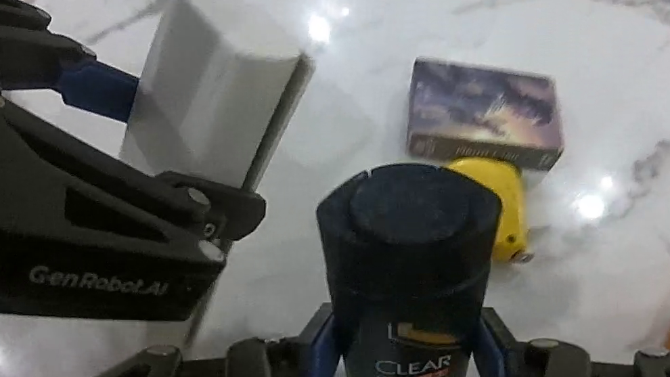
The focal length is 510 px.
How far does the camera sit from the dark box at x=464, y=110? A rough figure will do. Answer: approx. 0.28 m
How long is the dark box at x=464, y=110 please? A rough figure will do. Answer: approx. 0.09 m
